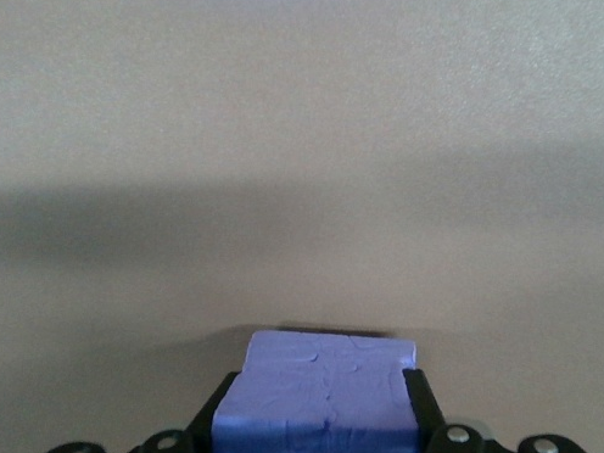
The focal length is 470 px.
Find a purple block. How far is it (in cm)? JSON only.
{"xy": [314, 428], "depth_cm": 12.1}
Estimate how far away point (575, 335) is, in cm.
18.9
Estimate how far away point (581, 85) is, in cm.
17.2
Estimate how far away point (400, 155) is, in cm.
17.4
